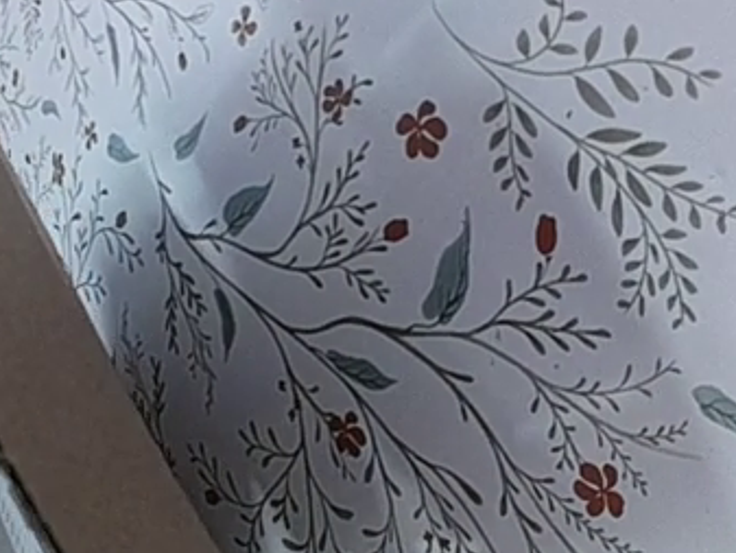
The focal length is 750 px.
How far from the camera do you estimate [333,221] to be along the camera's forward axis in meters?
0.231

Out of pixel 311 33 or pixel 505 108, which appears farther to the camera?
pixel 311 33

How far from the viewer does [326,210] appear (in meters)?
0.233

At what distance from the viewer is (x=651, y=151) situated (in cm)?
15.7

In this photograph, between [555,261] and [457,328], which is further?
[457,328]

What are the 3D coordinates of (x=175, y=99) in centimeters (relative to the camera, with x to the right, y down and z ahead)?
(-7.7, -7.3, 29.2)

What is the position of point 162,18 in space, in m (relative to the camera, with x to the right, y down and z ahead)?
(-0.084, -0.111, 0.297)

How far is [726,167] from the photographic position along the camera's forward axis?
145 millimetres

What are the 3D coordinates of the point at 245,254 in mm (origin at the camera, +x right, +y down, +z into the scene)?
(-43, -8, 264)

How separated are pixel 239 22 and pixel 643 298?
6.86 inches

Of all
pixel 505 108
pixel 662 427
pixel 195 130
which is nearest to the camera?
pixel 662 427

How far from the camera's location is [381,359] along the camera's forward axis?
22.0 cm

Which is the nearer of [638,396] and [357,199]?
[638,396]

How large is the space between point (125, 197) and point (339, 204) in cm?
14.0

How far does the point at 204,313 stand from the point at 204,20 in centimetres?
11.5

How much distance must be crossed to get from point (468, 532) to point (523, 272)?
74 millimetres

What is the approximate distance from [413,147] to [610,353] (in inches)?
3.09

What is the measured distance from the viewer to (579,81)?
0.169m

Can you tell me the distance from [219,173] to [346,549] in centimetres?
14.3

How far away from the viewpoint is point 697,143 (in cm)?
14.9

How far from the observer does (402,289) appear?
0.212m

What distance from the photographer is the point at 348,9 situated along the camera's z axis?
220 mm

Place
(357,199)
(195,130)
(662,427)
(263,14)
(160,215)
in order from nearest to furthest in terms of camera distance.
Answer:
(662,427)
(357,199)
(263,14)
(195,130)
(160,215)
